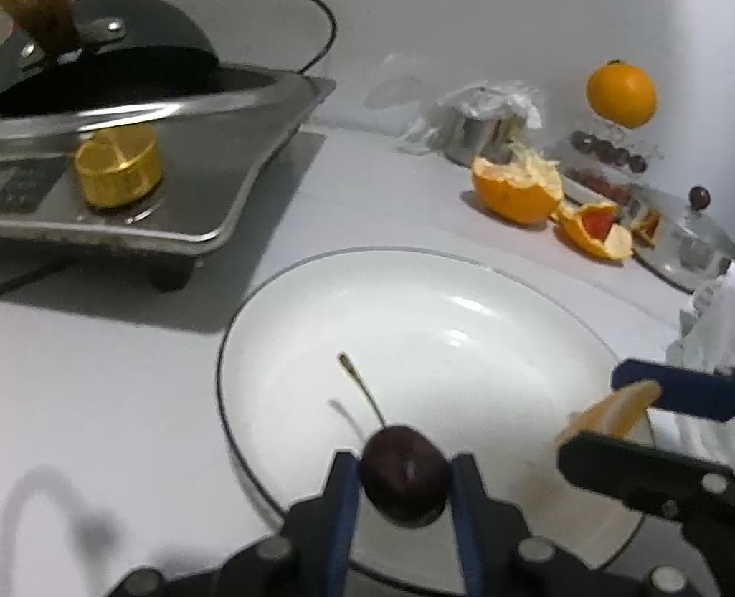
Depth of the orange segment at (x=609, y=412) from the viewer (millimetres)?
132 mm.
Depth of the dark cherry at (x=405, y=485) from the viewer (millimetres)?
103 mm.
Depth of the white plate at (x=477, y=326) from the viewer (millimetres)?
230 mm.
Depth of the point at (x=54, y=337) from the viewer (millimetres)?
186 mm.
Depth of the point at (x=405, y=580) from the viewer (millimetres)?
95 mm.
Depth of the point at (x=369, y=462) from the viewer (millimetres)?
109 mm.
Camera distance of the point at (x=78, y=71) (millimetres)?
262 mm.
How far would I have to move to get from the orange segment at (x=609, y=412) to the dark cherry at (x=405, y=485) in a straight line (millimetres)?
81 mm.
